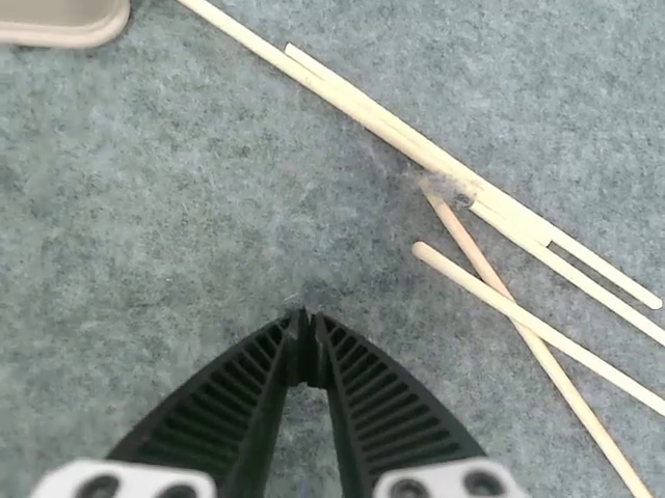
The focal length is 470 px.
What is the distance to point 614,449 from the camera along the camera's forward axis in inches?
7.40

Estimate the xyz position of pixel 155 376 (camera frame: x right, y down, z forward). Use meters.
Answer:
(-0.058, 0.039, 0.144)

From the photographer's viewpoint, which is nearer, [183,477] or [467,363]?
[183,477]

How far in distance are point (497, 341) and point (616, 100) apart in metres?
0.150

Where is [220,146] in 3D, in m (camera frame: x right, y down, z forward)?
(-0.044, -0.037, 0.170)

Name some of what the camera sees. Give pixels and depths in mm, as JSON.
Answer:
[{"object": "beige basket", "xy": [63, 26], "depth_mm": 157}]

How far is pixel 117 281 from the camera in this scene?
0.148 meters

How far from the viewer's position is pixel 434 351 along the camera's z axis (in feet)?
0.576

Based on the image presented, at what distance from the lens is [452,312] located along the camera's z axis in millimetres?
182

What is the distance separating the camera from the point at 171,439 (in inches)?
3.23

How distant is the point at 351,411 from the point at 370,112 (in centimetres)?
12.9

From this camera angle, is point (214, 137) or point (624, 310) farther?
point (624, 310)

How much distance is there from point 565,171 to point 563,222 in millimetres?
26

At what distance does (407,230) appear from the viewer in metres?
0.184

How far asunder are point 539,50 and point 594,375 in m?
0.156

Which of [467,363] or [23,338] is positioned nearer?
[23,338]

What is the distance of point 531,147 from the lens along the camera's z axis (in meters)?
0.216

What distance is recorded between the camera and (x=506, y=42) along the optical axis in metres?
0.228
